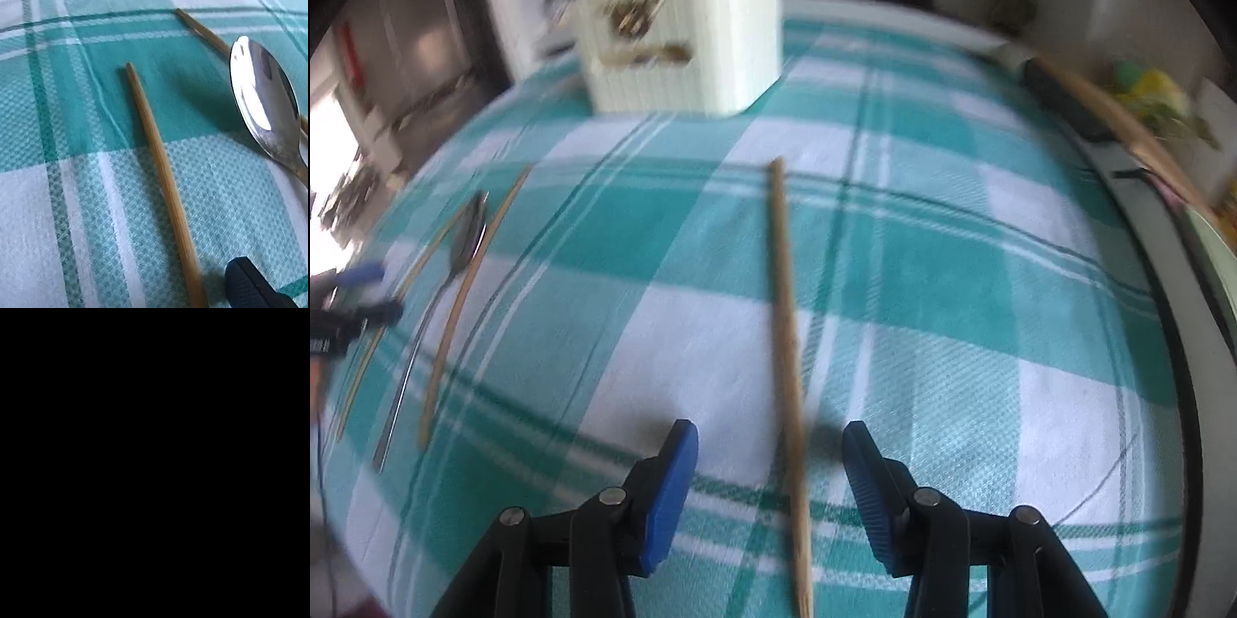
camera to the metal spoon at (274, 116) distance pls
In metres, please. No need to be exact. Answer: 0.15
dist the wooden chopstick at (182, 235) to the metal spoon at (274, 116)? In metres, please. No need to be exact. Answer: 0.07
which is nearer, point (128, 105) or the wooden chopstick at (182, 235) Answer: wooden chopstick at (182, 235)
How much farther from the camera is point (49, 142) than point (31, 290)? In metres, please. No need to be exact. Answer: 0.03
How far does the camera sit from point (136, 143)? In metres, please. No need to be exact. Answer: 0.14
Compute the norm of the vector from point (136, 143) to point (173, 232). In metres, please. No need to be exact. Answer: 0.04
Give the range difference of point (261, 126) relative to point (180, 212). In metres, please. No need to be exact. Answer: 0.02
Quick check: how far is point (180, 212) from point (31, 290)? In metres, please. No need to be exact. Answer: 0.06
